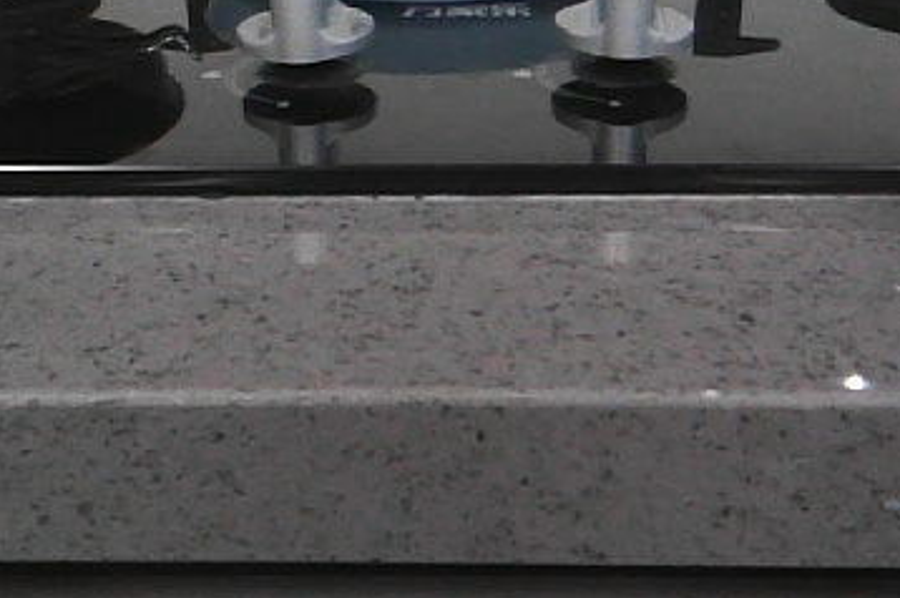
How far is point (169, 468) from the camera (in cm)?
23.9
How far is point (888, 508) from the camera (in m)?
0.240
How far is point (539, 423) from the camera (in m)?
0.234
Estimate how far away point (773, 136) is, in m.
0.849
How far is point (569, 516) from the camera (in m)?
0.243
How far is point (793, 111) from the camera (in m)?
0.839
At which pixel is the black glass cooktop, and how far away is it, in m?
(448, 99), 0.852 m
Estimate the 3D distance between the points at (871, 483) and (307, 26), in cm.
19.2
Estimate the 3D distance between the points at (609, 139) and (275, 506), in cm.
16.3
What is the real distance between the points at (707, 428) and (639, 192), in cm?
8.7
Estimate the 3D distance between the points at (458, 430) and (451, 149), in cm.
63.5
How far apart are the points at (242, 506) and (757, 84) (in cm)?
65.9
